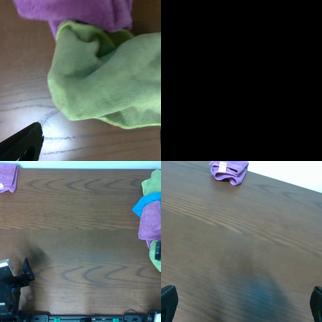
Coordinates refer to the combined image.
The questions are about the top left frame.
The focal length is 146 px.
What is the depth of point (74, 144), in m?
0.227
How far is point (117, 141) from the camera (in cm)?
23.6
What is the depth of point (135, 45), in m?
0.152
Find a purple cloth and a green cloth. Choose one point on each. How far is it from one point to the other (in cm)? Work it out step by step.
Purple cloth: pixel (78, 10), depth ≈ 15.5 cm
Green cloth: pixel (123, 85), depth ≈ 14.2 cm
Gap across the image ≈ 9.1 cm
Depth gap = 15.5 - 14.2 = 1.3 cm
Distance = sqrt(gap across the image^2 + depth gap^2) = sqrt(9.1^2 + 1.3^2) = 9.2 cm
